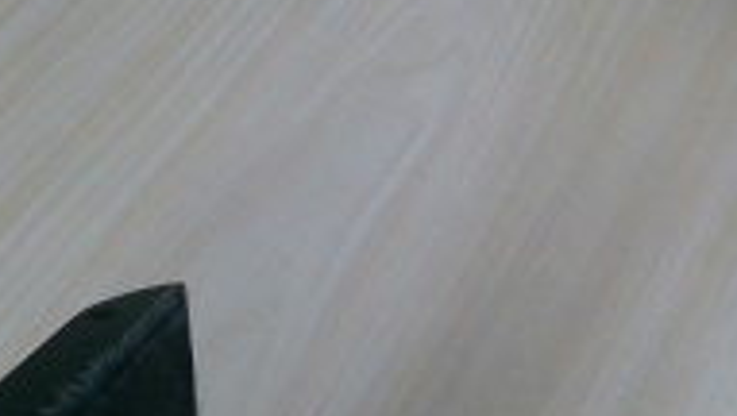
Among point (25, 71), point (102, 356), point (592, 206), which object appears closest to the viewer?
point (102, 356)

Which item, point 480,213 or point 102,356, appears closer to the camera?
point 102,356

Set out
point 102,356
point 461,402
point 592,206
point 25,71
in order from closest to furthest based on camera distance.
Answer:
point 102,356 < point 461,402 < point 592,206 < point 25,71

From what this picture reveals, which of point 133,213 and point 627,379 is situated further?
point 133,213

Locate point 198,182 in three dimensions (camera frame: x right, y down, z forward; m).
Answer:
(-0.050, -0.007, 0.259)

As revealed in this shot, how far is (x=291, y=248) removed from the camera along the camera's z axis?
248mm

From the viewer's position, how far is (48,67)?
0.281m

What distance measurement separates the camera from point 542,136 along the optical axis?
0.260 metres

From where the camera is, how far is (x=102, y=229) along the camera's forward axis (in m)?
0.253

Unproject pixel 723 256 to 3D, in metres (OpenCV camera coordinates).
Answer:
(0.105, 0.014, 0.239)

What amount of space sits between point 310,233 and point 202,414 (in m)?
0.060

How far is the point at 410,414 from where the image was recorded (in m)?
0.224

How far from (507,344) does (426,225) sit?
43 mm

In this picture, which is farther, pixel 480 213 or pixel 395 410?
pixel 480 213

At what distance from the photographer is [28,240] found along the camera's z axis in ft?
0.831

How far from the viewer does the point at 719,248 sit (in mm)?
241

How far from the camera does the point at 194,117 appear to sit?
26.9 cm

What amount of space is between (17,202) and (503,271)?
14.5cm

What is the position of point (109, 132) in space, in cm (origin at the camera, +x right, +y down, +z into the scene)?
(-7.8, -2.2, 26.8)

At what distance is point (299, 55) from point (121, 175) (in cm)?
6.7

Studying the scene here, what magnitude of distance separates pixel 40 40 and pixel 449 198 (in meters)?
0.143

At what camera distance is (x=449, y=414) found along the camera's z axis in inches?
8.80

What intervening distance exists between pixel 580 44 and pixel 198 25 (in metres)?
0.125
